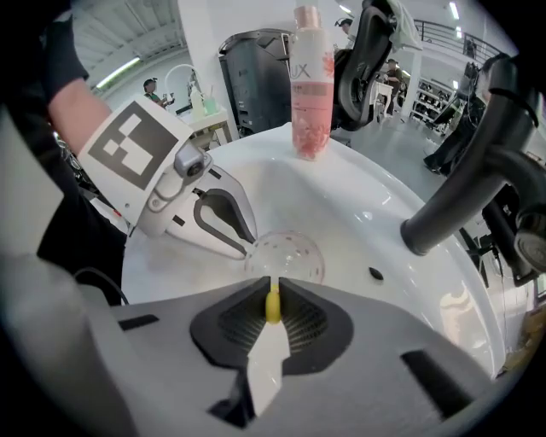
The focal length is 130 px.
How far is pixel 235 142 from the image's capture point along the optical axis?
268 millimetres

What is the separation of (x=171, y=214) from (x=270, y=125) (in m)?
1.260

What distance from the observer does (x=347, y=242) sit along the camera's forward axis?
0.460ft

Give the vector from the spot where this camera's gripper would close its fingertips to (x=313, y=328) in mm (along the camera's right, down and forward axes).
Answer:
(27, 9, -53)

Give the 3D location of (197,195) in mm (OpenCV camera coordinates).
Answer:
(-81, -18, 120)

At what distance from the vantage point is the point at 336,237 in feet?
0.500

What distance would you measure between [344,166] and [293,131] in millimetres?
95

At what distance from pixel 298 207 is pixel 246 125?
1413mm

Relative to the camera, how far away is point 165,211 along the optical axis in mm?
93

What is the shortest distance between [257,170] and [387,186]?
0.685 ft

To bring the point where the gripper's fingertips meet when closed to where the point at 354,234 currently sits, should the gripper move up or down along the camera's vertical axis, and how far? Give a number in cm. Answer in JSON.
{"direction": "up", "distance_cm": 2.9}

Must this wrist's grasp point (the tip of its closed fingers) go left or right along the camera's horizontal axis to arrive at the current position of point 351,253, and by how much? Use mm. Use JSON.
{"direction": "right", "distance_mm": 99}

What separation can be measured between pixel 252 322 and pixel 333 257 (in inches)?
5.22

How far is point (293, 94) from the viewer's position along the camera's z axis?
5.37 inches

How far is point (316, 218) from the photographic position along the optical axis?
17.5 cm

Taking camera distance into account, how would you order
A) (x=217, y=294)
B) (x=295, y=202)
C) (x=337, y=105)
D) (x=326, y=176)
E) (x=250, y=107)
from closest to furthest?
(x=217, y=294) → (x=326, y=176) → (x=295, y=202) → (x=337, y=105) → (x=250, y=107)

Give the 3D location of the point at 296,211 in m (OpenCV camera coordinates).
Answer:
(0.033, -0.003, 0.203)

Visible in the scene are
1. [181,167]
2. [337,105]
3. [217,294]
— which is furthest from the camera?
[337,105]

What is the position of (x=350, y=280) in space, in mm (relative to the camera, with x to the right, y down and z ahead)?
(99, 90, 145)

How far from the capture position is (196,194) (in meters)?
0.121

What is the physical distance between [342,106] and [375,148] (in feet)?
3.639

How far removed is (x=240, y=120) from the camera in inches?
49.02

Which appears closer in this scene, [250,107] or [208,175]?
[208,175]

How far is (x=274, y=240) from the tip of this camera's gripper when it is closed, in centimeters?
7.0

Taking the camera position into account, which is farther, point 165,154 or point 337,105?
point 337,105

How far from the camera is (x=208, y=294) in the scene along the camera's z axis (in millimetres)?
65
